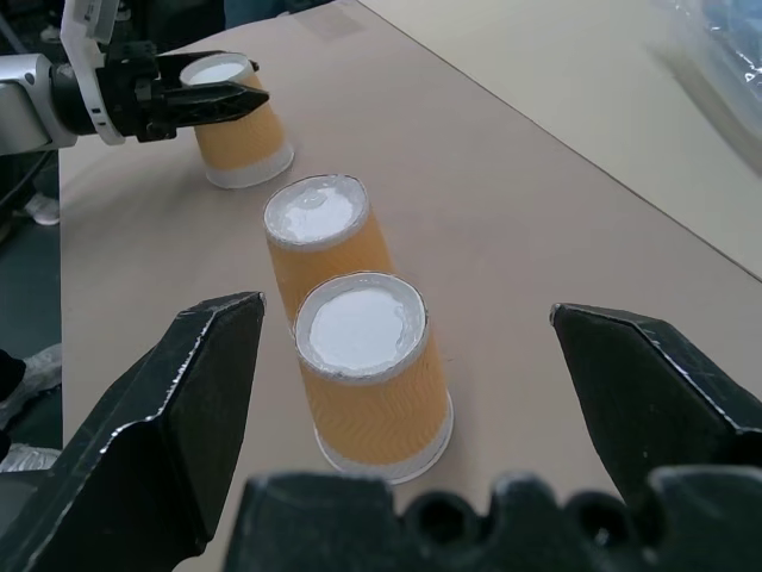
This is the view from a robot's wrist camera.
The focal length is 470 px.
Operator: Planning a pinch grasp on the paper cup at (366,348): how wide is it? Tell me briefly.
Robot: Maybe 5.5cm.
